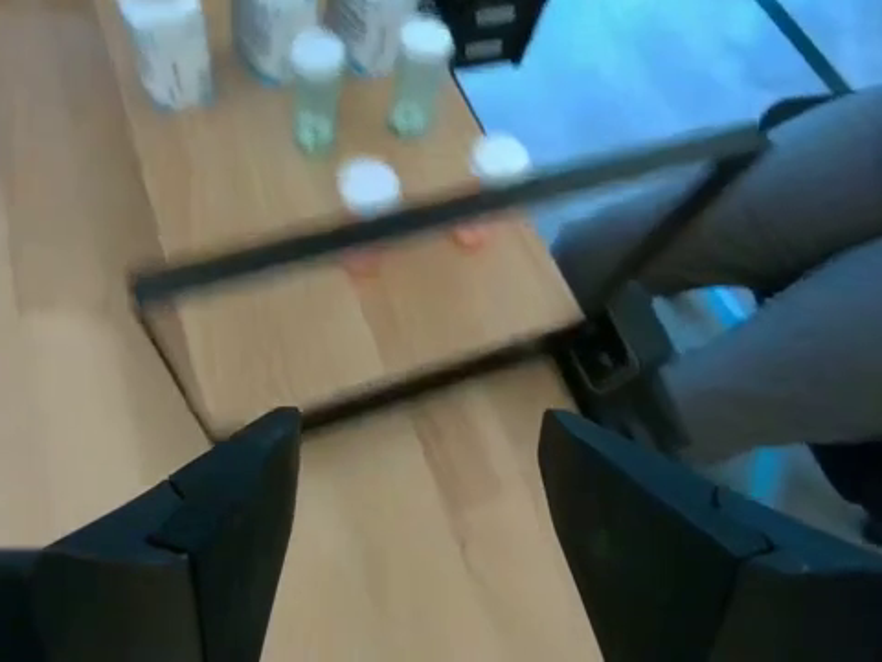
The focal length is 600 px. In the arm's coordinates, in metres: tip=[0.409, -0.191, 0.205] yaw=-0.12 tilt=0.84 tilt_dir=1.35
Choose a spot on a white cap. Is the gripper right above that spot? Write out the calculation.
White cap: pixel (368, 181)
Where the gripper would land: (342, 572)
Gap right in the image ≈ -0.001 m
Gap up in the image ≈ 0.145 m
Image right, in the arm's axes = (cos(yaw), sin(yaw)) = (cos(-0.12), sin(-0.12)) = (0.993, -0.120)
Image up, in the arm's axes = (-sin(yaw), cos(yaw)) = (0.120, 0.993)
Move = gap right × image right + gap up × image up = -0.001 × (0.993, -0.120) + 0.145 × (0.120, 0.993) = (0.016, 0.144) m
Goal = tip + move = (0.409, -0.191) + (0.016, 0.144) = (0.425, -0.047) m
Length of the move = √(0.016² + 0.144²) = 0.145 m
Lined up (within 0.02 m)? 0.145 ≥ 0.02, so no
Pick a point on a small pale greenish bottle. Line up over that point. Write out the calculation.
Small pale greenish bottle: pixel (425, 37)
Where the gripper would land: (342, 572)
Gap right in the image ≈ 0.026 m
Gap up in the image ≈ 0.235 m
Image right, in the arm's axes = (cos(yaw), sin(yaw)) = (cos(-0.12), sin(-0.12)) = (0.993, -0.120)
Image up, in the arm's axes = (-sin(yaw), cos(yaw)) = (0.120, 0.993)
Move = gap right × image right + gap up × image up = 0.026 × (0.993, -0.120) + 0.235 × (0.120, 0.993) = (0.054, 0.230) m
Goal = tip + move = (0.409, -0.191) + (0.054, 0.230) = (0.463, 0.039) m
Length of the move = √(0.054² + 0.230²) = 0.236 m
Lined up before the move (within 0.02 m)? 0.236 ≥ 0.02, so no
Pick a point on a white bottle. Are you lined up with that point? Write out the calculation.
White bottle: pixel (160, 34)
Where the gripper would land: (342, 572)
Gap right in the image ≈ -0.107 m
Gap up in the image ≈ 0.245 m
Image right, in the arm's axes = (cos(yaw), sin(yaw)) = (cos(-0.12), sin(-0.12)) = (0.993, -0.120)
Image up, in the arm's axes = (-sin(yaw), cos(yaw)) = (0.120, 0.993)
Move = gap right × image right + gap up × image up = -0.107 × (0.993, -0.120) + 0.245 × (0.120, 0.993) = (-0.077, 0.256) m
Goal = tip + move = (0.409, -0.191) + (-0.077, 0.256) = (0.332, 0.065) m
Length of the move = √((-0.077)² + 0.256²) = 0.267 m
Lined up (within 0.02 m)? 0.267 ≥ 0.02, so no
